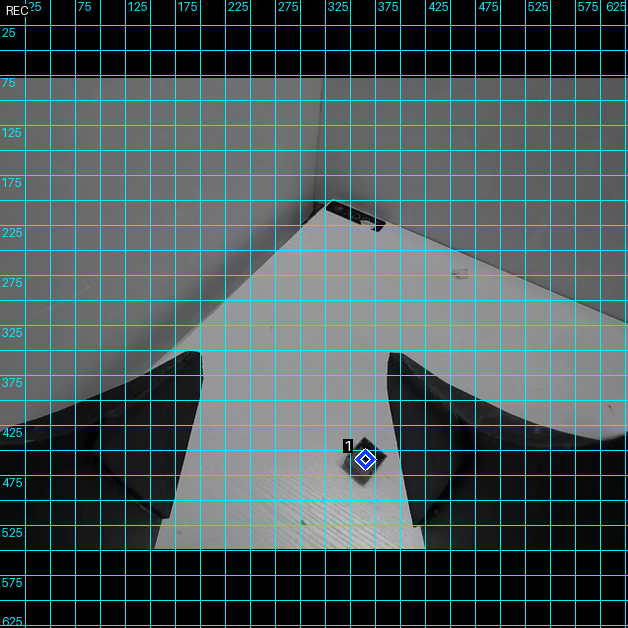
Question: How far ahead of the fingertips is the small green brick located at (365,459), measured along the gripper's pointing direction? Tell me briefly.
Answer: 6.4cm forward.

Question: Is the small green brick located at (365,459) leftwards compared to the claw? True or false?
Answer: false

